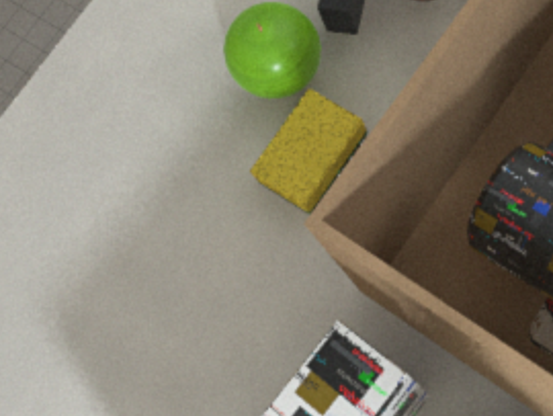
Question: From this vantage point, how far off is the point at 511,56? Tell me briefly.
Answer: It's 70.4 cm away.

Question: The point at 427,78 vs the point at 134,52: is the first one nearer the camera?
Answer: yes

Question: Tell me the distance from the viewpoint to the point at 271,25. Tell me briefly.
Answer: I'd say 76.3 cm.

